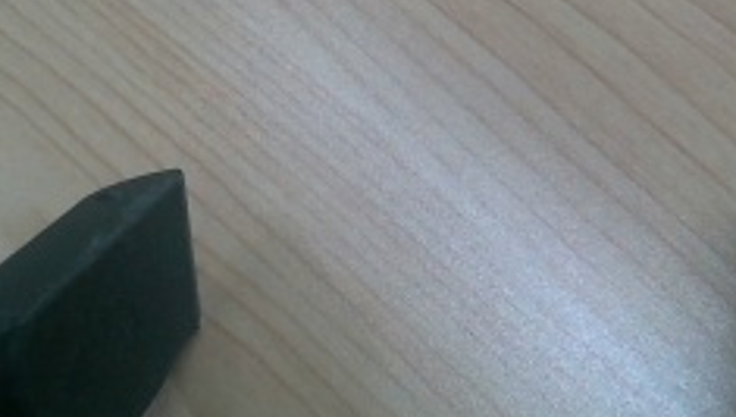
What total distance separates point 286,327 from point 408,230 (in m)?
0.023

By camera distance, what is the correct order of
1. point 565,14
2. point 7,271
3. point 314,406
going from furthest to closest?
point 565,14, point 314,406, point 7,271

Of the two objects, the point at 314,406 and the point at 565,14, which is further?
the point at 565,14

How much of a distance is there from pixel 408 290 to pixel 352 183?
20 mm

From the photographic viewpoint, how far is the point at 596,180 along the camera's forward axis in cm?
10.6

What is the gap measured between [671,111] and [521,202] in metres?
0.031

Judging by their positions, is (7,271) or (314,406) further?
(314,406)

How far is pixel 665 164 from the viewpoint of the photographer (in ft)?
0.347

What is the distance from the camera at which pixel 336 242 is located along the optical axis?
106mm

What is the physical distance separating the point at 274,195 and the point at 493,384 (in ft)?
0.145

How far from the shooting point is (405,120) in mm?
114

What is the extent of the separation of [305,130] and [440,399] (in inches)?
1.90

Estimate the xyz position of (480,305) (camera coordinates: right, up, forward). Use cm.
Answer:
(1.7, -1.4, 10.0)

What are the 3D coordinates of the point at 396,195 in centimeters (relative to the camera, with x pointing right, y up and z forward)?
(0.5, 0.2, 10.8)

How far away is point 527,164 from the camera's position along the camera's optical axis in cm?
10.8

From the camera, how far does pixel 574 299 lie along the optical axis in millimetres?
99

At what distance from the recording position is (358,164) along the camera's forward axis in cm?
11.1

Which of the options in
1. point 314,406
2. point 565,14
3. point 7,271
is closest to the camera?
point 7,271

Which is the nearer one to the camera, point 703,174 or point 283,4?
point 703,174

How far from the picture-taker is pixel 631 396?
93mm

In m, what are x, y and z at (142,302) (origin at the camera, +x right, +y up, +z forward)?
(-0.025, -0.010, 0.079)

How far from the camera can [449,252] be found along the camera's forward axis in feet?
0.341
